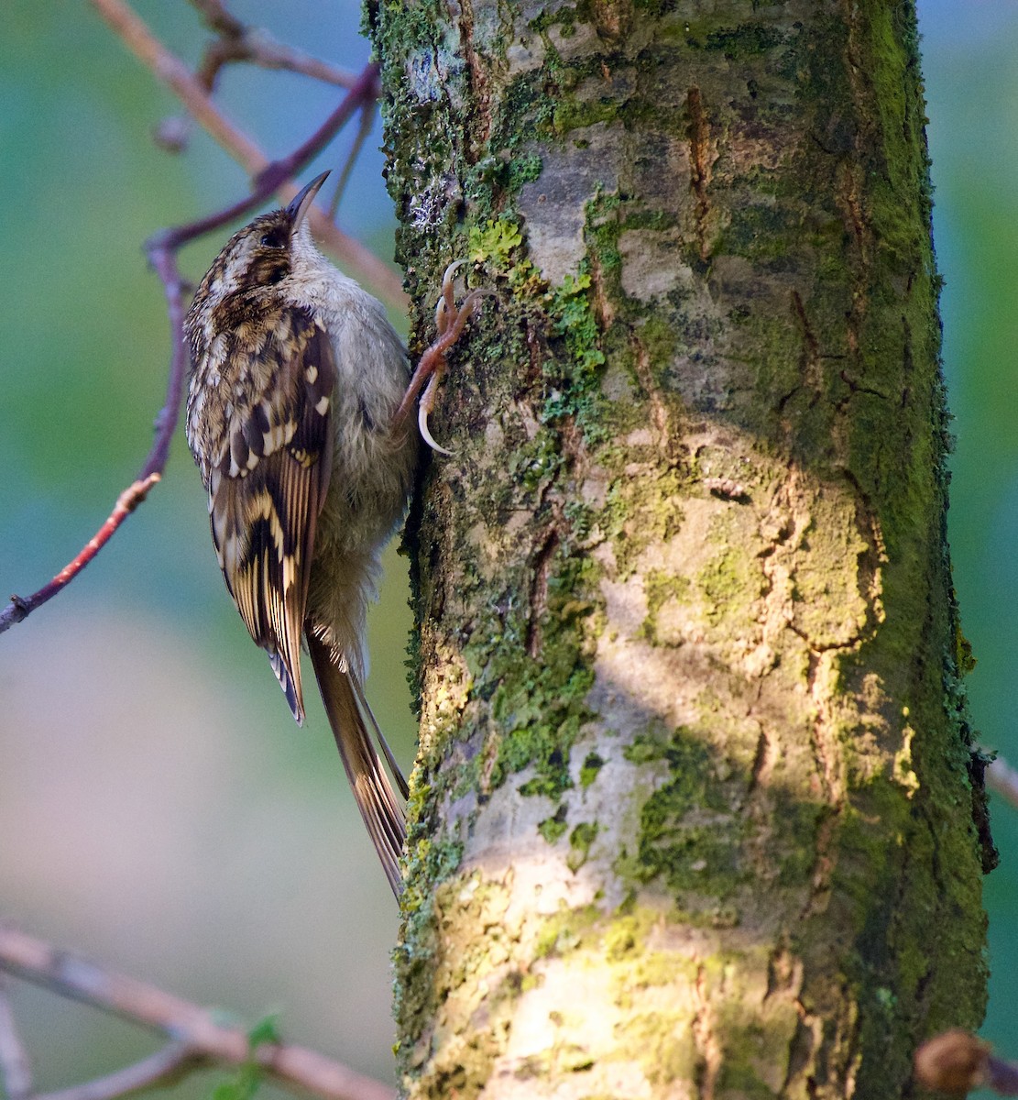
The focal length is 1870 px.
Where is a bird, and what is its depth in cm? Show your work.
Position in the image: (306, 468)
Opposite edges: (273, 210), (394, 892)
Apparent size = sqrt((394 - 273)**2 + (892 - 210)**2) = 693 px
Actual size ~ 11.7 cm
Distance from the camera = focal length * actual size / apparent size = 1870 * 11.7 / 693 = 31.6 cm
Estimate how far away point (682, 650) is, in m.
0.221
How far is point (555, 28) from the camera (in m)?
0.244
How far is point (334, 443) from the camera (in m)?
0.308
